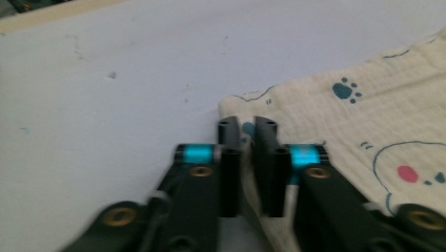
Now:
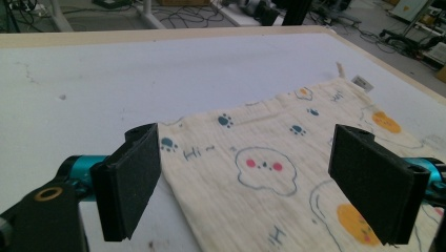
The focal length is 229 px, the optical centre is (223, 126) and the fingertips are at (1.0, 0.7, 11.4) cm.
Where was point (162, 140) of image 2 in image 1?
[243, 127]
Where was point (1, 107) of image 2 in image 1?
[50, 97]
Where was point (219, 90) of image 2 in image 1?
[328, 37]
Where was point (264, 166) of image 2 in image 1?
[440, 181]
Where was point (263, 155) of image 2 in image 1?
[434, 159]
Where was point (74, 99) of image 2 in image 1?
[125, 76]
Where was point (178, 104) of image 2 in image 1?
[263, 67]
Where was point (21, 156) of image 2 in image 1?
[67, 166]
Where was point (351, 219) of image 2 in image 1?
out of view
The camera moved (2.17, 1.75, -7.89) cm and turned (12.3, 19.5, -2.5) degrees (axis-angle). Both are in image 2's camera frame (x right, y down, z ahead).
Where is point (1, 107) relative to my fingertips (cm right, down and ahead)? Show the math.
Match in image 1: (50, 97)
Lens distortion: small
Corrected for the turn = (50, 97) rotated by (-12.3, -19.5, 2.5) degrees = (-119, 132)
Disparity in x = -119 - 1 = -120 px
Pixels from centre = -119 - 223 = -342 px
Depth = (focal length * move right - pixels from centre * move ahead) / disparity = (229 * 2.17 - (-342) * (-7.89)) / (-120) = (496.93 - 2698.38) / (-120) = -2201.45 / (-120) = 18.3 cm
Right of the camera: about -17.9 cm
Down from the camera: about -1.5 cm
From the fingertips = (right, down, depth) - fingertips = (-17.9, -1.5, 18.3) - (1.0, 0.7, 11.4) = (-18.9, -2.2, 6.9) cm
Between the fingers? no
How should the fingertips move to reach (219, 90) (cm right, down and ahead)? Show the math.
Match in image 1: (328, 37)
Lens distortion: small
Corrected for the turn = (328, 37) rotated by (-12.3, -19.5, 2.5) degrees = (243, 98)
Disparity in x = 243 - 219 = 24 px
Pixels from centre = 243 - 223 = 20 px
Depth = (focal length * move right - pixels from centre * move ahead) / disparity = (229 * 2.17 - 20 * (-7.89)) / 24 = (496.93 - (-157.8)) / 24 = 654.73 / 24 = 27.3 cm
Right of the camera = (x - centre x) * depth / focal length = (219 - 223) * 27.3 / 229 = -0.5 cm
Down from the camera = (y - centre y) * depth / focal length = (90 - 126) * 27.3 / 229 = -4.3 cm
From the fingertips = (right, down, depth) - fingertips = (-0.5, -4.3, 27.3) - (1.0, 0.7, 11.4) = (-1.5, -5.0, 15.9) cm
Between the fingers? no
